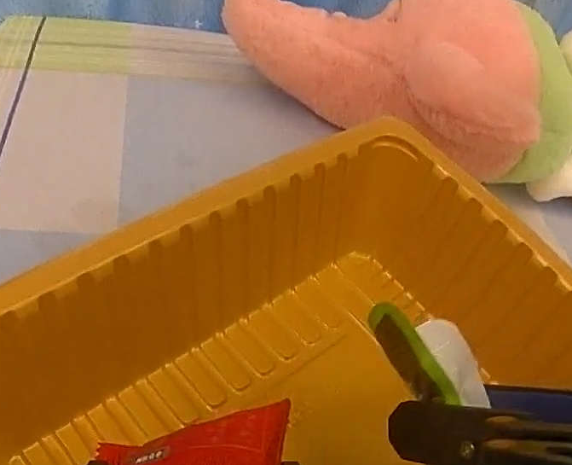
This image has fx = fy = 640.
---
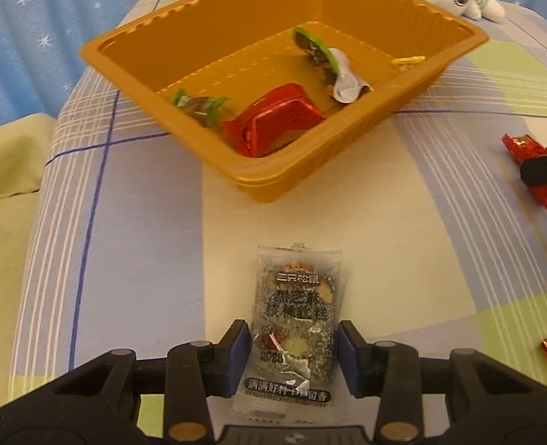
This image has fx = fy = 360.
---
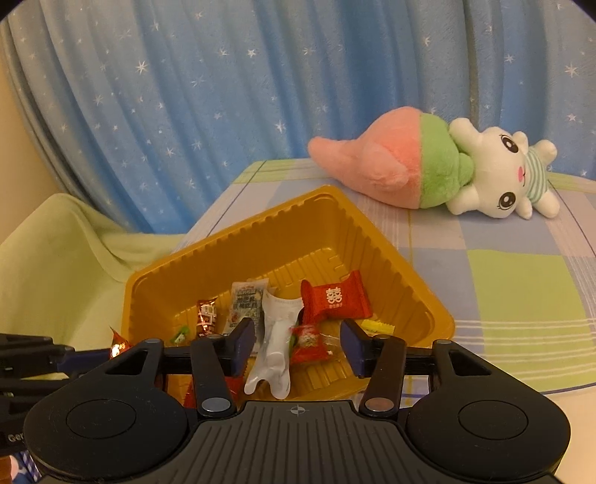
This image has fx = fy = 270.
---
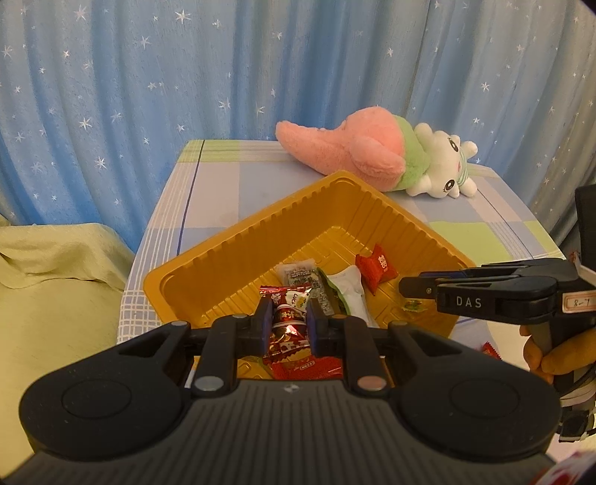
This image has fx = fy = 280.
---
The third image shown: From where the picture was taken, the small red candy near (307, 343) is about 9 inches away.
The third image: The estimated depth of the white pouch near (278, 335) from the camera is 10 inches.
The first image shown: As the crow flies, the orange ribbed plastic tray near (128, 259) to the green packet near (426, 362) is 4 inches.
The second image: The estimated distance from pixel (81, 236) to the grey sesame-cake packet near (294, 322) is 6 inches.
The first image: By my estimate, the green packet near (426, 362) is 8 inches from the camera.
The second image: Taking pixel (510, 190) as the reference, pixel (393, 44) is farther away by 3 inches.
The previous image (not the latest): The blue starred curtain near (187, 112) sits 24 inches from the camera.
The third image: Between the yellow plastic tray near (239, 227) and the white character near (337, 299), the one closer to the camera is the white character.
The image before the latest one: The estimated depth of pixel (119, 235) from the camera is 37 inches.
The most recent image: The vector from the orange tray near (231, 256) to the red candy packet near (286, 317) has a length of 5 inches.
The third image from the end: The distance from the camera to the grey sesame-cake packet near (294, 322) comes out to 6 inches.
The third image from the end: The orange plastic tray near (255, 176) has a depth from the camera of 6 inches.
